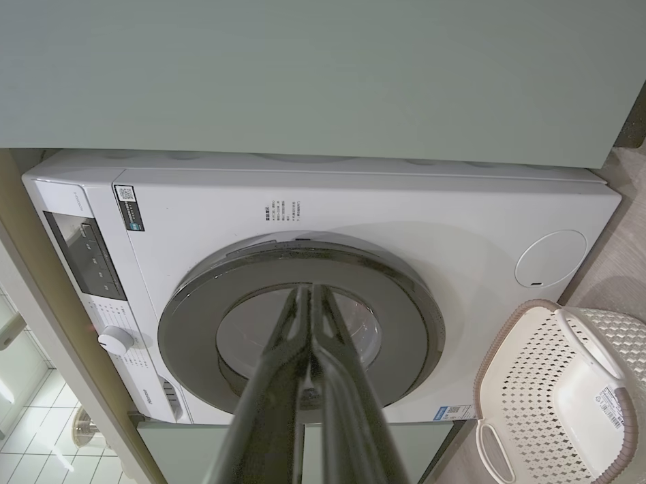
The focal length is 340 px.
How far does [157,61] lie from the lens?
331mm

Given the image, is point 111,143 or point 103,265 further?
point 103,265

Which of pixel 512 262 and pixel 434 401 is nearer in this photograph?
pixel 512 262

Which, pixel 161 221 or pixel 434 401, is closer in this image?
pixel 161 221

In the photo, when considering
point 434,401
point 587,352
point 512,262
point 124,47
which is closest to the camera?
point 124,47

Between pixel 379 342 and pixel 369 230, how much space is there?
0.802 ft

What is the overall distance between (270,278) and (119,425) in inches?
21.93

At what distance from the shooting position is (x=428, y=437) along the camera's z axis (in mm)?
854

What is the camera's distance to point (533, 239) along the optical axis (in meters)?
0.500

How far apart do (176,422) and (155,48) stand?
0.771 meters

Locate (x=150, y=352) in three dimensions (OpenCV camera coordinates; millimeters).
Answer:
(-328, 212, 614)

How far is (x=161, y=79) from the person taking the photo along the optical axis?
1.118 ft

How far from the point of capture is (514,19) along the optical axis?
1.118 ft

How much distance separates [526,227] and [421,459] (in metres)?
0.773

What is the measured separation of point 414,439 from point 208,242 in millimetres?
756

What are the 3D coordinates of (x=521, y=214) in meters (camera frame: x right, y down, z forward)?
(0.276, -0.039, 0.472)

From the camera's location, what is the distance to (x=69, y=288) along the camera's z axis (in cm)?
53.7

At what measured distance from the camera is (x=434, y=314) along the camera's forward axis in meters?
0.518

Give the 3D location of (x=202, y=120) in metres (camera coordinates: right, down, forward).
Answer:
(-0.137, -0.138, 0.368)

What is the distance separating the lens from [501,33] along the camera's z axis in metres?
0.347

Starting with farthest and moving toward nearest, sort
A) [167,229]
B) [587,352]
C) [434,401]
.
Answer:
[434,401] > [167,229] > [587,352]

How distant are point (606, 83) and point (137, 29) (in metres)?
0.518

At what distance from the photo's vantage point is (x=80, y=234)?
46.6cm
